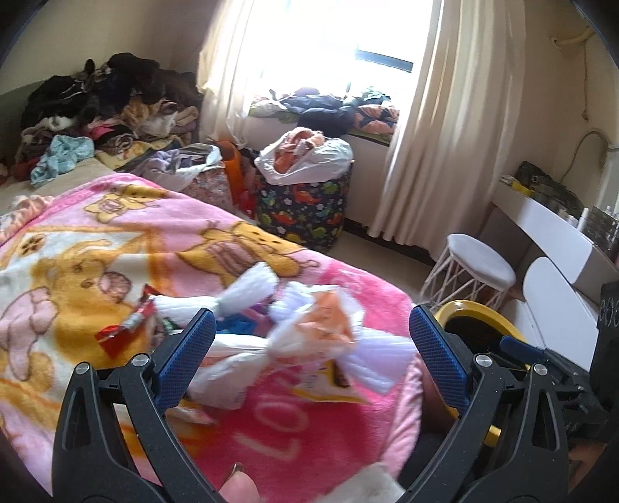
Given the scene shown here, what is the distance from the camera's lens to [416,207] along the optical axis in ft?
4.183

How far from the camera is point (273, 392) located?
0.202m

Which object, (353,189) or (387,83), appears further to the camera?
(387,83)

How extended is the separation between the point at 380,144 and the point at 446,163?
416mm

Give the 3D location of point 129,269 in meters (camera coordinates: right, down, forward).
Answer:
(-0.265, 0.034, 0.276)

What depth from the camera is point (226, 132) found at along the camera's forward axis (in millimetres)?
1489

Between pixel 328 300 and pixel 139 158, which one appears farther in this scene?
pixel 139 158

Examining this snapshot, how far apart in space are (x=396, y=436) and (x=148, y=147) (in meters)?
1.756

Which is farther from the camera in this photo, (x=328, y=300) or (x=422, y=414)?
(x=422, y=414)

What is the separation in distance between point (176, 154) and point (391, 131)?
1.287m

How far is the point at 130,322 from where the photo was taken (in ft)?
0.613

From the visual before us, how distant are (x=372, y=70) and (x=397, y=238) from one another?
1.569 m

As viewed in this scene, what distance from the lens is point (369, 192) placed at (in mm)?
1424

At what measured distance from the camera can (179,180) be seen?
3.527ft

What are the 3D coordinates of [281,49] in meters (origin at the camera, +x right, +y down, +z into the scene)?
(-0.283, -1.982, 1.783)

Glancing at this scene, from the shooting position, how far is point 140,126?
3.637 feet

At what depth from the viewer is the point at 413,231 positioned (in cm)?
135.5
